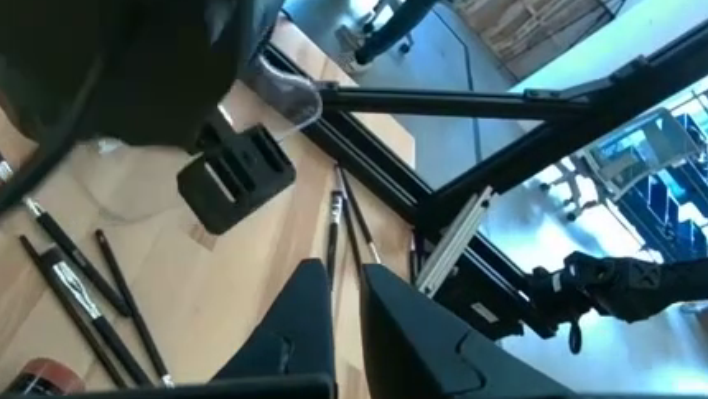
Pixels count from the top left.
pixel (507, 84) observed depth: 191in
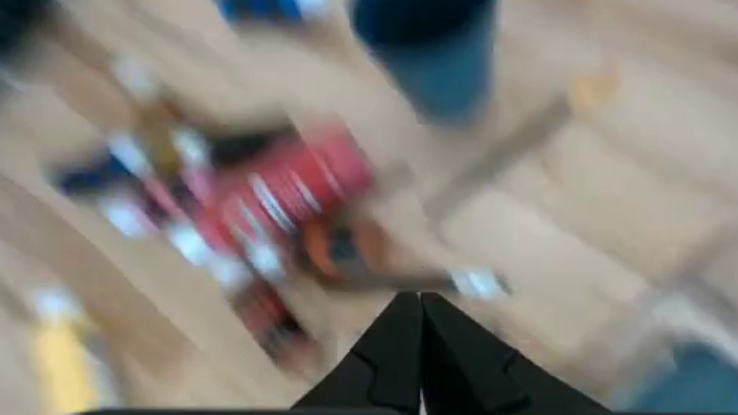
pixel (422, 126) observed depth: 15in
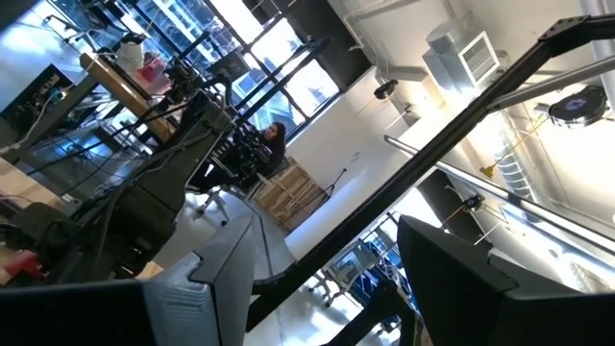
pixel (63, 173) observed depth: 77in
